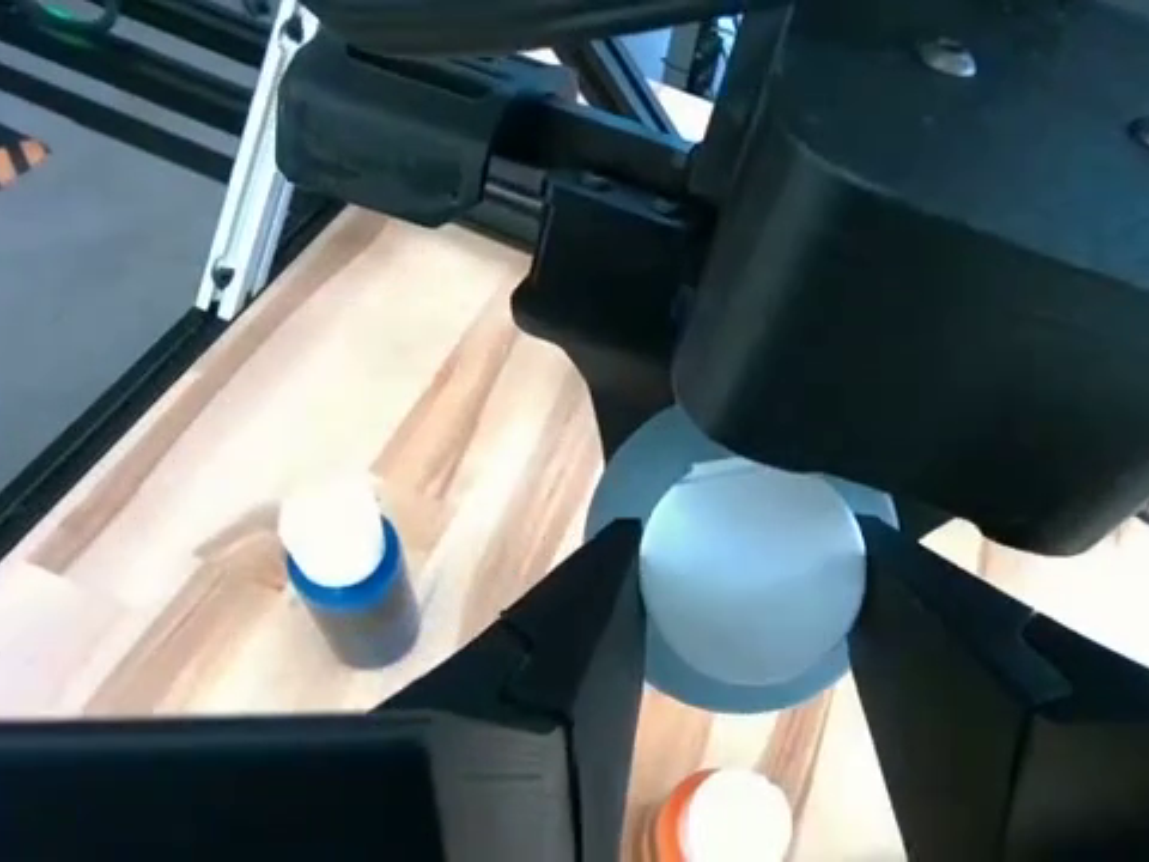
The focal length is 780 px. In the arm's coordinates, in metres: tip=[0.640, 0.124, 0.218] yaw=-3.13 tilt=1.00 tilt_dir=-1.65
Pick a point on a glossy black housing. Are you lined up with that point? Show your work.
Glossy black housing: pixel (1004, 286)
Going straight down, the gripper lands at: (761, 557)
Gap right in the picture ≈ 0.004 m
Gap up in the picture ≈ -0.008 m, after correcting for the viewing angle (in raw pixels, the point is above the landing spot)
Picture right, in the arm's axes = (cos(yaw), sin(yaw)) = (cos(-3.13), sin(-3.13)) = (-1.000, -0.012)
Picture up, in the arm's axes = (-sin(yaw), cos(yaw)) = (0.012, -1.000)
Move = gap right × picture right + gap up × picture up = 0.004 × (-1.000, -0.012) + (-0.008) × (0.012, -1.000) = (-0.004, 0.008) m
Goal = tip + move = (0.640, 0.124) + (-0.004, 0.008) = (0.636, 0.132) m
Length of the move = √((-0.004)² + 0.008²) = 0.009 m
Lined up (within 0.02 m)? 0.009 < 0.02, so yes
